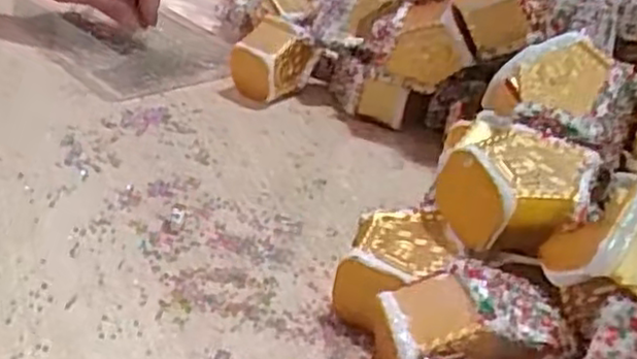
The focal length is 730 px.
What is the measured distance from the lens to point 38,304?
366 millimetres

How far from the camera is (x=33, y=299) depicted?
36.8cm

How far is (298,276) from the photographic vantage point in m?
0.427

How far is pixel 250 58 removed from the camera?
60.4cm

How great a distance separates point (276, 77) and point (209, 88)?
63 millimetres

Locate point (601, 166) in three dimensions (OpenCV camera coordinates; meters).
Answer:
(0.155, -0.008, 0.425)

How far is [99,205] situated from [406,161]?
23.7 centimetres

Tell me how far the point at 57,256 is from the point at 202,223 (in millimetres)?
93

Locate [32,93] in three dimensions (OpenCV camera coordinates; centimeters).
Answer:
(-23.4, -7.0, 57.4)

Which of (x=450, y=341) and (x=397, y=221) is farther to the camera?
(x=397, y=221)

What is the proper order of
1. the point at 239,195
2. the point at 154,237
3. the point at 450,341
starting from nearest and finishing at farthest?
the point at 450,341 → the point at 154,237 → the point at 239,195

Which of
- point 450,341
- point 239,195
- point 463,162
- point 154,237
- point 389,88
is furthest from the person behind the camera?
point 389,88

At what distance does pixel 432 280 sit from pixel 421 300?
0.014 m

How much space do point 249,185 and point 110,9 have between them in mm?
253

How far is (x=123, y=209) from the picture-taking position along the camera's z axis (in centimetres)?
45.1

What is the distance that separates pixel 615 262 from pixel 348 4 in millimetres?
362

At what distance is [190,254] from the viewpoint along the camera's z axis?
0.426 meters

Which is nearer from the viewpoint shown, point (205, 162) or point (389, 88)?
point (205, 162)

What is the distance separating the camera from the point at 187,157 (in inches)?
20.61

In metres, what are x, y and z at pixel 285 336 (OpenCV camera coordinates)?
(-0.018, 0.081, 0.384)

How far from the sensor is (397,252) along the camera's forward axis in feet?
1.276

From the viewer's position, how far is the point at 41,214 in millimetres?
437

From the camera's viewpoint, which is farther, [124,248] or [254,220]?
[254,220]
